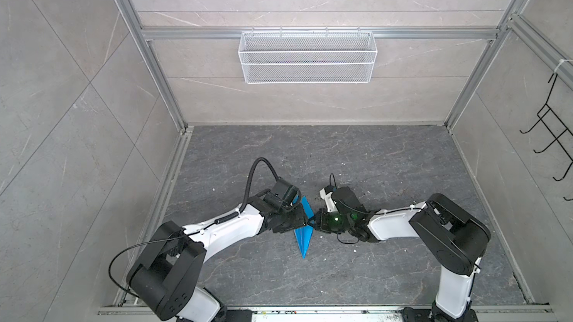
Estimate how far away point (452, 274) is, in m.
0.551
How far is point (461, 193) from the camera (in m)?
1.021
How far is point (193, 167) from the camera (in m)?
1.090
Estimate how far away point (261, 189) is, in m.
1.030
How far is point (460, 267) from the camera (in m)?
0.495
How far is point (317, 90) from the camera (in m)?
1.148
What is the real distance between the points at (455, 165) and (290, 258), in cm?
73.2
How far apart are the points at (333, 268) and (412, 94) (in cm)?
75.4
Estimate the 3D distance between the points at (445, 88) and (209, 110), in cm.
99.6
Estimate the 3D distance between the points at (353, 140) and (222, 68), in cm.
59.1
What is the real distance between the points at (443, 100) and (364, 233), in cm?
76.5
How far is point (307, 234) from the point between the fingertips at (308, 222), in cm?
4.2
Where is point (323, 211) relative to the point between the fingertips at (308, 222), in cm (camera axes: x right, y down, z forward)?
4.5, -5.3, -8.4
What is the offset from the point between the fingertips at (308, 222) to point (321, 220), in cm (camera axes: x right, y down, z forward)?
4.0, -3.2, -9.9
